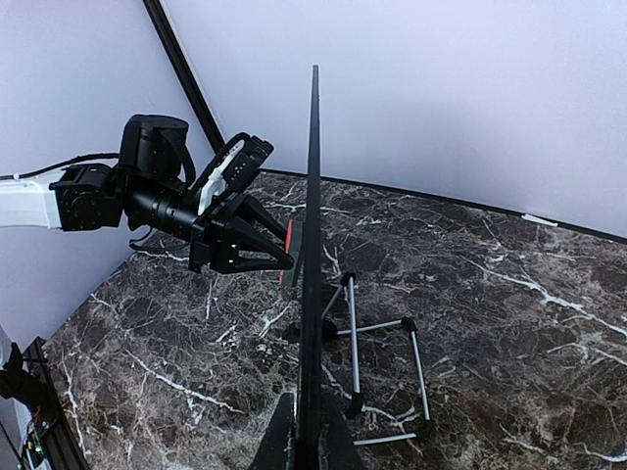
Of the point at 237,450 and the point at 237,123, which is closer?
the point at 237,450

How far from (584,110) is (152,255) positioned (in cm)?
86.2

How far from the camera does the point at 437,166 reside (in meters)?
0.56

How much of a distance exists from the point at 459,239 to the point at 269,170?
1.694 ft

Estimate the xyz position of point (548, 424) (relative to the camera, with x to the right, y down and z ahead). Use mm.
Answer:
(256, 198, 249)

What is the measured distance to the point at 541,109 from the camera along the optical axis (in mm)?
369

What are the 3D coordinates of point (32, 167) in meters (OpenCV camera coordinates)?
(-0.608, -0.153, 0.569)

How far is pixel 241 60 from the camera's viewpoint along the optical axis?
66.7cm

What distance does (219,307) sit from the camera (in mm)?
533

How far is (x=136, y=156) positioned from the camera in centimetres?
31.6

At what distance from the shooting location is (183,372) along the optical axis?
453mm

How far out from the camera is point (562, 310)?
0.33m

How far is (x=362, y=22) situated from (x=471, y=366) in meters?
0.51

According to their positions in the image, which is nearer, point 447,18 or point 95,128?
point 447,18

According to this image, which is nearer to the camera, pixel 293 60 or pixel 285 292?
pixel 285 292

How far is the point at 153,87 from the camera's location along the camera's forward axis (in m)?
0.75

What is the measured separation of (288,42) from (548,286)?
597mm

